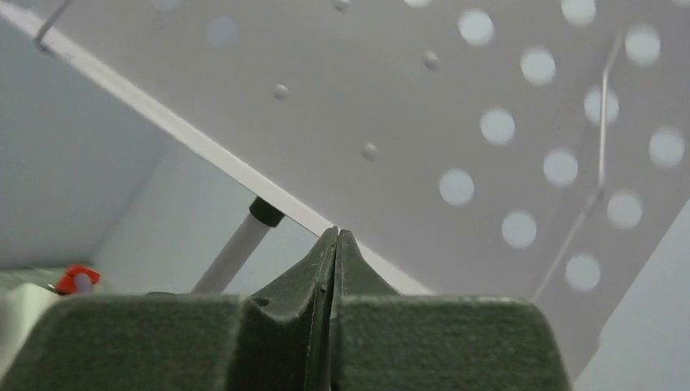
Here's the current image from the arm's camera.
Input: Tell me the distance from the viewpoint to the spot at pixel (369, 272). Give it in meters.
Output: Around 0.097 m.
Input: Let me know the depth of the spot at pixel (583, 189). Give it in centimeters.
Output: Around 20.0 cm.
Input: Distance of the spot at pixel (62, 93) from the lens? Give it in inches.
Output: Around 20.0 in.
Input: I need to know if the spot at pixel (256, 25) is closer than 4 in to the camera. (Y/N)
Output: N.
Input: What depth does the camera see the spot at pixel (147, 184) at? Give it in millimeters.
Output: Around 707 mm.
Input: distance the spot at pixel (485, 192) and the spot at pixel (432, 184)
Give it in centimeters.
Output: Around 3.0 cm.
